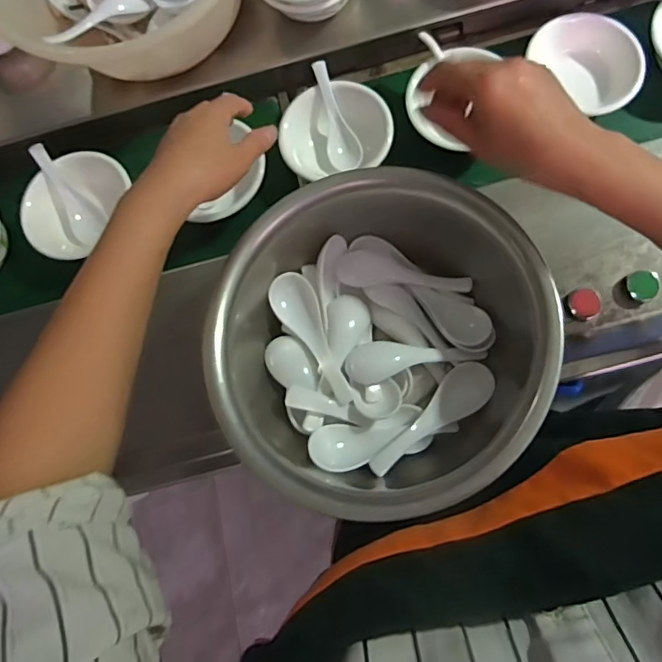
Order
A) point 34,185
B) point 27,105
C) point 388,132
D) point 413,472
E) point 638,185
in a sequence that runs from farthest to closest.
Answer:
point 27,105, point 34,185, point 388,132, point 413,472, point 638,185

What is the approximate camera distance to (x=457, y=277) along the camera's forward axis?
0.437m

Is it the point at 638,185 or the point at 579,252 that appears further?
the point at 579,252

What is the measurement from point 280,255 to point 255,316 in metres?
0.057

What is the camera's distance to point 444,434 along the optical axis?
0.415m

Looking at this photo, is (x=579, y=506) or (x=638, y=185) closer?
(x=579, y=506)

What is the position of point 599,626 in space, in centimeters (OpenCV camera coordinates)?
(11.0, 11.8, 21.2)

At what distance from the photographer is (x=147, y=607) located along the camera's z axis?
0.899ft

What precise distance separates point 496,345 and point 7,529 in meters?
0.339

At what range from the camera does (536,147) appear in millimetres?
298

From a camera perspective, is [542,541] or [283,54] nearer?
[542,541]

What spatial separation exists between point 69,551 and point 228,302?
182 millimetres

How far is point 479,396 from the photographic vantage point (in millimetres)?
403

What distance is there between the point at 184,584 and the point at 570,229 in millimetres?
1228

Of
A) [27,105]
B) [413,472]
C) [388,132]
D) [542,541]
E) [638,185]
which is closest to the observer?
[542,541]

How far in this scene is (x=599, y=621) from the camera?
0.701 feet

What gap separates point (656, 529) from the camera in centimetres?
22.5

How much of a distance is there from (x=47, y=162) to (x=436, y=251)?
41.0 centimetres

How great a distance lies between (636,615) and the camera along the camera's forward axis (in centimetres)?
20.8

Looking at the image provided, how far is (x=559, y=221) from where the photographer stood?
0.443 metres

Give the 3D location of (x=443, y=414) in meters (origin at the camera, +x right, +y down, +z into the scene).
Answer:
(0.092, 0.063, 0.409)

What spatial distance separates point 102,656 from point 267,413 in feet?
0.638

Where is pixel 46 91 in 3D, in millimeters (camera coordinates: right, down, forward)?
(-350, -305, 647)
